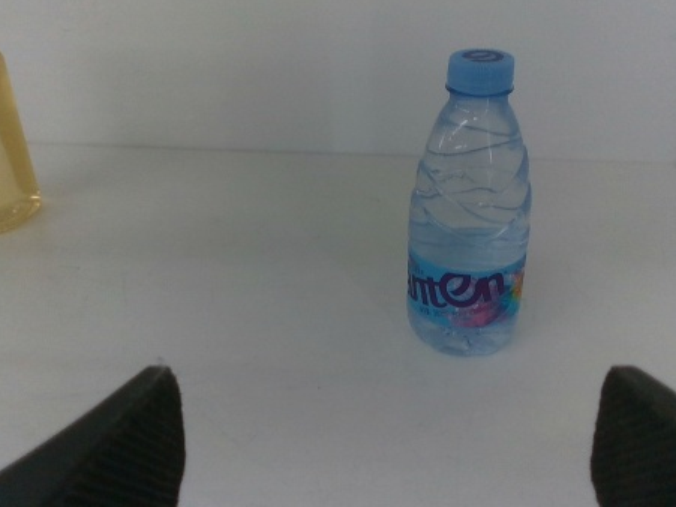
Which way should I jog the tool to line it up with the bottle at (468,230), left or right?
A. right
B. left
A.
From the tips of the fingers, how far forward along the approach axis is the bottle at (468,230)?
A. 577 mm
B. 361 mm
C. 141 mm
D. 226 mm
D.
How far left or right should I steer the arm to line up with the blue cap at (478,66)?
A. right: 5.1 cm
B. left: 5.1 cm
A.
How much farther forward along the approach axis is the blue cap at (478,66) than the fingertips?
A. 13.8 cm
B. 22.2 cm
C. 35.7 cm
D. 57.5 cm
B.
